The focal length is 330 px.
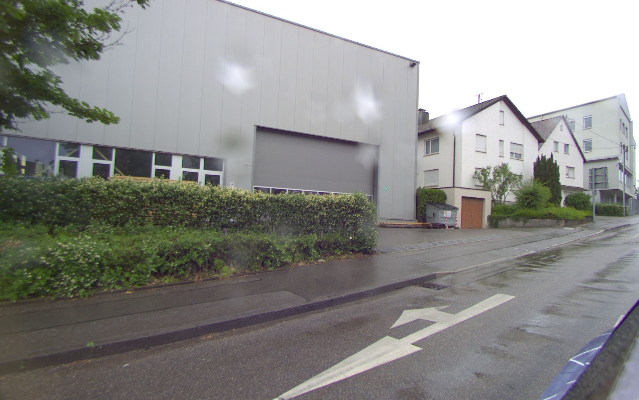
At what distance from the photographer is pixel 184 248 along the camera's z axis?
19.2 ft

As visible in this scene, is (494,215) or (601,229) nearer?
(601,229)

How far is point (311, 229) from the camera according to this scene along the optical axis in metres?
8.29

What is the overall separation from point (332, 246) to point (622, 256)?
29.4 feet

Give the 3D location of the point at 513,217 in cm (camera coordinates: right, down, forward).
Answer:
(1362, 139, 2269)

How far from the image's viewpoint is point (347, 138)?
65.4 ft

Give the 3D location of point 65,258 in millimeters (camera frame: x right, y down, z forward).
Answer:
(-3698, 890, 4887)

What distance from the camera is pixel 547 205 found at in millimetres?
23934

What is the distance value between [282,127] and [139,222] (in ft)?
39.9

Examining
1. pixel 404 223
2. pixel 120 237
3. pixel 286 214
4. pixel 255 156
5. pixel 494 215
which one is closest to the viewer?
pixel 120 237

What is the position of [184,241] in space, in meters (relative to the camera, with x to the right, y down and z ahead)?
(-2.35, 0.78, 5.93)

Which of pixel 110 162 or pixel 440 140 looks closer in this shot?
pixel 110 162

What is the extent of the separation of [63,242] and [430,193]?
815 inches

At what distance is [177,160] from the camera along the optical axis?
629 inches

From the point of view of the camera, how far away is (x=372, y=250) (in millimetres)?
8942

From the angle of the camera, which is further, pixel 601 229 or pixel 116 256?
pixel 601 229

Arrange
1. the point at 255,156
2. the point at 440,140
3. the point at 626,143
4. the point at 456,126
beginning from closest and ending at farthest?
the point at 255,156
the point at 456,126
the point at 440,140
the point at 626,143

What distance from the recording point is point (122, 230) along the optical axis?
22.3 feet

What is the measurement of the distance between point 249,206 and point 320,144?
12462 millimetres

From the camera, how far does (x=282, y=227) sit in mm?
8188

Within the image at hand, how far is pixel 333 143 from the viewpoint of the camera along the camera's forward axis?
20.0m

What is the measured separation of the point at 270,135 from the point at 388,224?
8560 millimetres

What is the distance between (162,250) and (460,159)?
25.6 meters
